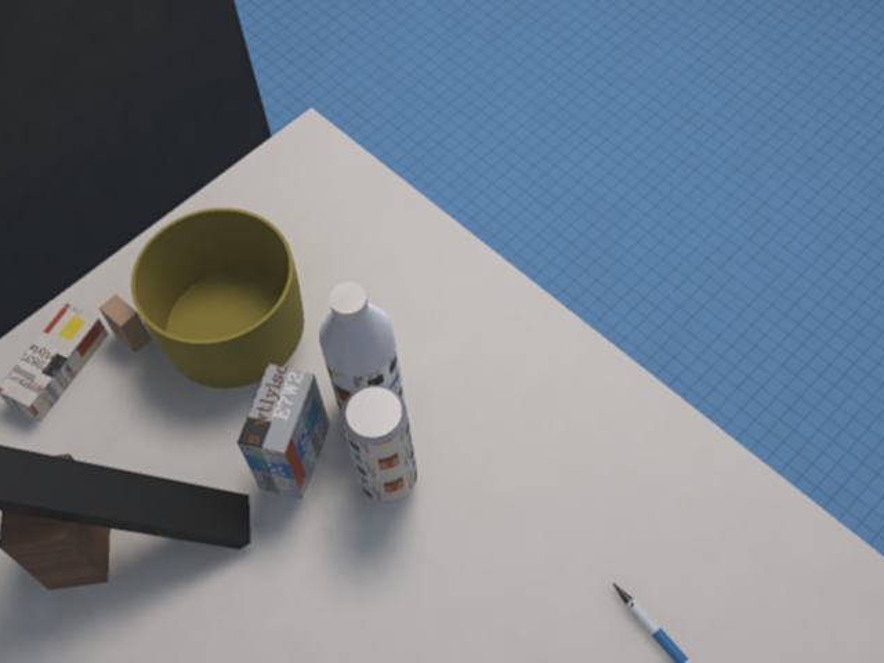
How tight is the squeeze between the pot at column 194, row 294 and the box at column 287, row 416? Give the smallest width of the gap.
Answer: 42 mm
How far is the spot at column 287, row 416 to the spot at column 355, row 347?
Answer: 85 mm
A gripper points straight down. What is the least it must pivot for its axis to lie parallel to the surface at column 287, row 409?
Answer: 90°
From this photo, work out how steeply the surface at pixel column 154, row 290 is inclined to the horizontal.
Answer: 87°
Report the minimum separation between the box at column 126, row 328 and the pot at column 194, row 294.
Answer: 8 mm
